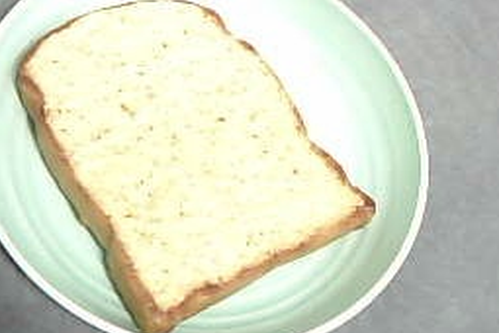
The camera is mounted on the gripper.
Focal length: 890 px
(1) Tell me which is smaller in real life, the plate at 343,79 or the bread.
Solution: the bread
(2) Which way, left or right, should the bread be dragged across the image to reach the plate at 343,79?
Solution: right
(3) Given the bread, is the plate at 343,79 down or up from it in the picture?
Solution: up
